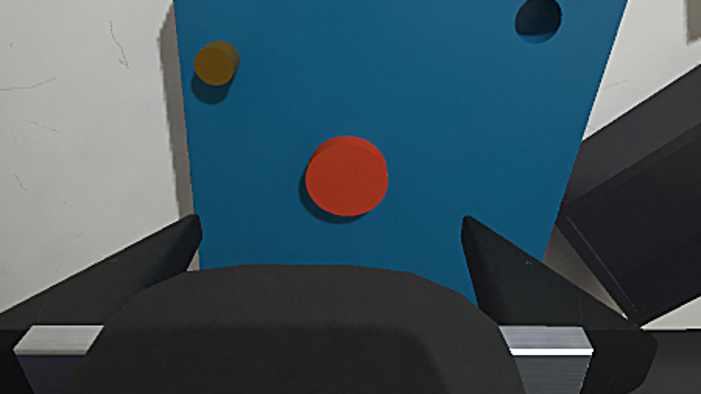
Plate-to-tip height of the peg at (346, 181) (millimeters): 7
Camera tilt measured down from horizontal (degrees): 58
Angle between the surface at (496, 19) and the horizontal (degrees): 0
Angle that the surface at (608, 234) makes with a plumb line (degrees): 90
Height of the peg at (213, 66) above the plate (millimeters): 8
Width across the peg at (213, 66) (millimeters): 11
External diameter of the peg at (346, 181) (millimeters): 28
